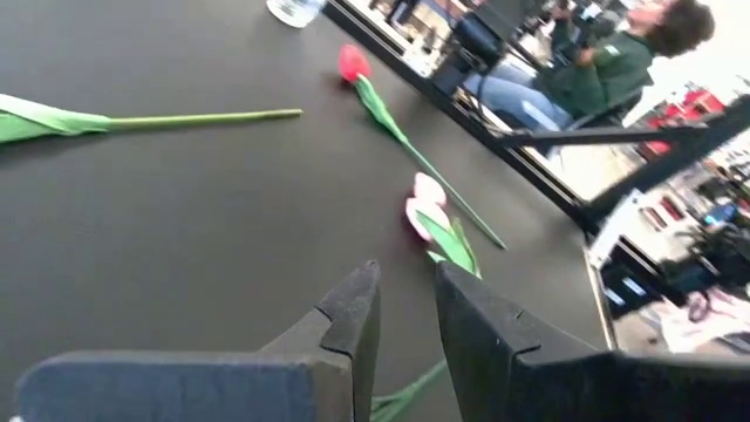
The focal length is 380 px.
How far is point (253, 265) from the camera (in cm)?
26.6
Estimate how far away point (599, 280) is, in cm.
59.0
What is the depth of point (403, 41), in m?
0.703
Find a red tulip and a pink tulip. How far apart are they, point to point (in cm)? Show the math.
Red tulip: pixel (353, 62), depth: about 49.3 cm
Pink tulip: pixel (420, 205), depth: about 38.6 cm
Gap across the image: about 20.3 cm
Depth gap = 49.3 - 38.6 = 10.7 cm
Total distance = sqrt(gap across the image^2 + depth gap^2) = sqrt(20.3^2 + 10.7^2) = 22.9 cm
